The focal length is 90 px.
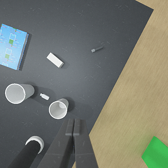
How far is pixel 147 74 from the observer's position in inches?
52.83

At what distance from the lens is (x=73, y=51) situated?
0.453 meters

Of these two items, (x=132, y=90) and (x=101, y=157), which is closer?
(x=132, y=90)

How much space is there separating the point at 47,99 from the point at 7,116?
23.9 centimetres

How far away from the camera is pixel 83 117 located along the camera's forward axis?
48.1 cm

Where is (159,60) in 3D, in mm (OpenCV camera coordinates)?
(1064, -327, 1320)

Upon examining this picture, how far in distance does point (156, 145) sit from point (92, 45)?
1673 mm

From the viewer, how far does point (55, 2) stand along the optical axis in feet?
1.427

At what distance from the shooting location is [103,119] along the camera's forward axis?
1420 mm

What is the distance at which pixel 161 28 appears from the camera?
1.282 meters

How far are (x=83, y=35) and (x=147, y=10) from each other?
0.307 meters

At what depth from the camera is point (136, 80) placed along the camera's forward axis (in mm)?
1353

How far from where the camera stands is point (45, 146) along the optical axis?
50.1cm

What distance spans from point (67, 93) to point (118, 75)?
0.263 m

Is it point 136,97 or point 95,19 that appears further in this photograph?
point 136,97

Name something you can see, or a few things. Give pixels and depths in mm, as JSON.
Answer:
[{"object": "plug", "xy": [97, 48], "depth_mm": 436}, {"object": "cup", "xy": [59, 108], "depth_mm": 458}, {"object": "block", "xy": [55, 60], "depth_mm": 432}, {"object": "book", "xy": [12, 46], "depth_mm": 443}]

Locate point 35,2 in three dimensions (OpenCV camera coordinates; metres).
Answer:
(-0.227, -0.382, 0.438)
